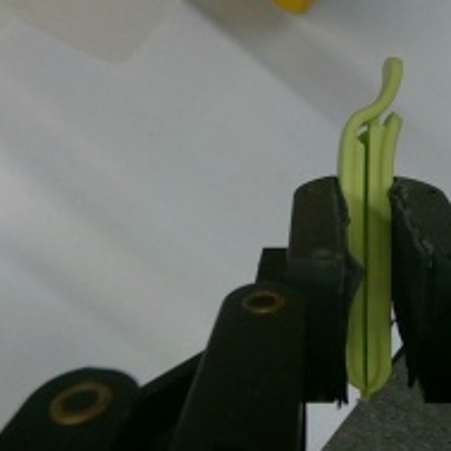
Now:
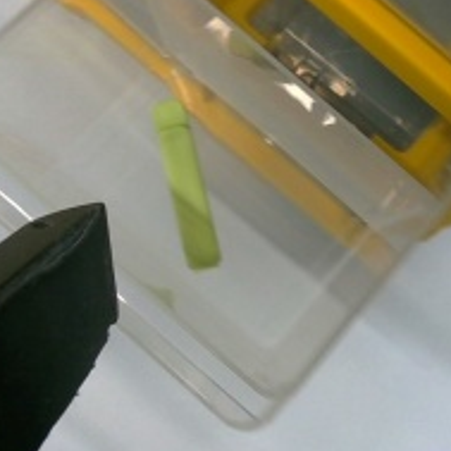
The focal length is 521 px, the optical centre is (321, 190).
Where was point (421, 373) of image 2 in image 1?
hidden
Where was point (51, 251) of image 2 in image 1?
on the gripper
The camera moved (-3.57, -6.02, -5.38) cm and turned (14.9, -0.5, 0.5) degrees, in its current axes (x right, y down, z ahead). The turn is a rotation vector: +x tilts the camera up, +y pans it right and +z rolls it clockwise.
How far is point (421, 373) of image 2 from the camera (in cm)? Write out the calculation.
Match in image 1: hidden, so can't triangulate
Depth ≈ 32.8 cm
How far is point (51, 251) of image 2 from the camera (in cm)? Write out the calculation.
Match in image 1: it moves with the camera, so can't triangulate
Depth ≈ 7.1 cm
